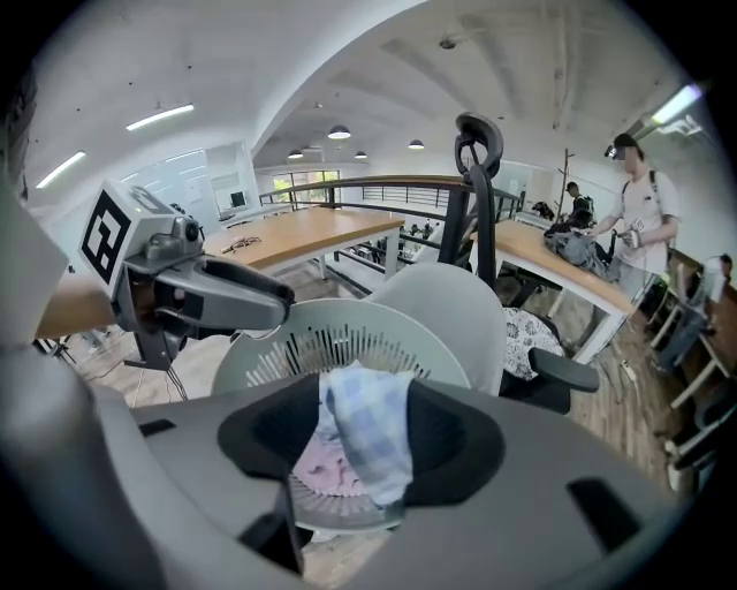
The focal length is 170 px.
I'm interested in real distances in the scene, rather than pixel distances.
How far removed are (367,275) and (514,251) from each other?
4.250ft

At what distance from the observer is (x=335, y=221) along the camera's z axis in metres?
0.910

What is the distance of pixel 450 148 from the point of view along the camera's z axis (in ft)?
13.040

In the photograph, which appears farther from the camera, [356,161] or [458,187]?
[356,161]

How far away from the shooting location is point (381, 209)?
1.229 m

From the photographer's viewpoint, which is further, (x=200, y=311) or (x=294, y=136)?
(x=294, y=136)

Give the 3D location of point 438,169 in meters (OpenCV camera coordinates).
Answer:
(2.474, -3.912, 4.526)

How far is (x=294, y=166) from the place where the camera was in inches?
187.57

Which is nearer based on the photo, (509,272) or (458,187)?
(458,187)

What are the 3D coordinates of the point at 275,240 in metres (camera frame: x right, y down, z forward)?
(-0.357, -0.230, 0.683)

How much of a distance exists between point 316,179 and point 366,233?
6.359 m

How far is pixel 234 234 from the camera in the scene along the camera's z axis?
878mm

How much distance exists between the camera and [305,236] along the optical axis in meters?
0.700

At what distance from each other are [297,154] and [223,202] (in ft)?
8.774

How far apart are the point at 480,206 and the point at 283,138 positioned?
639.9 centimetres

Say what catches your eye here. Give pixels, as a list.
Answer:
- basket (335,339)
- blue checked cloth (369,432)

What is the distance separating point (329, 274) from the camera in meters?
2.127

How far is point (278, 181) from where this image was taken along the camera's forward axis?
499.2 cm
